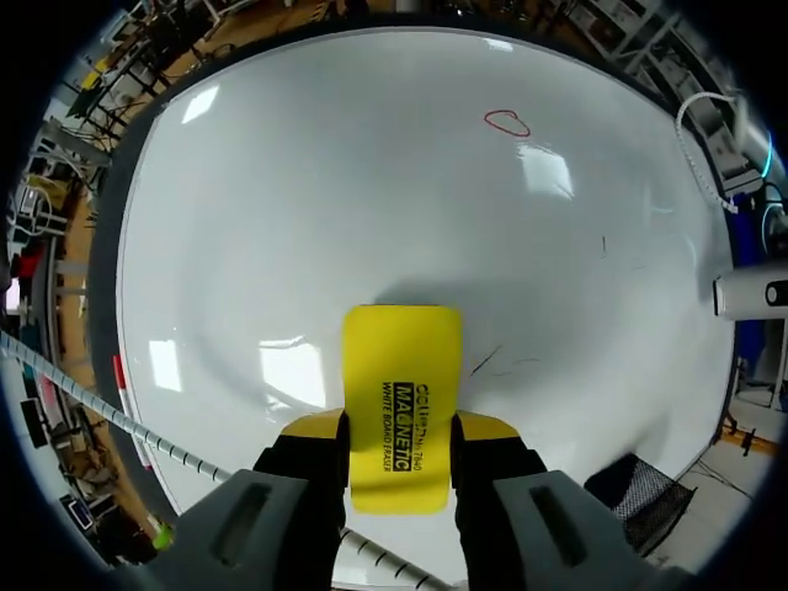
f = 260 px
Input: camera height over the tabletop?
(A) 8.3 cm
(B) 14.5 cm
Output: (B)
